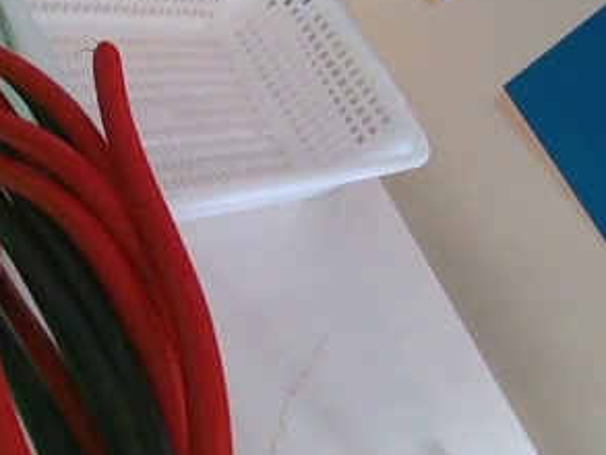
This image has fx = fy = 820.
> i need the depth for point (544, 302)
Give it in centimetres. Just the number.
80.5
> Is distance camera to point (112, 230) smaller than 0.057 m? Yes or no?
No
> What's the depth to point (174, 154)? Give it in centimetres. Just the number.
63.8
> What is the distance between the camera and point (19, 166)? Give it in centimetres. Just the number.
8.5
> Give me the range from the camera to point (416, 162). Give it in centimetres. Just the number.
67.4
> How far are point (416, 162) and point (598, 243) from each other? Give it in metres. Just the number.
0.206
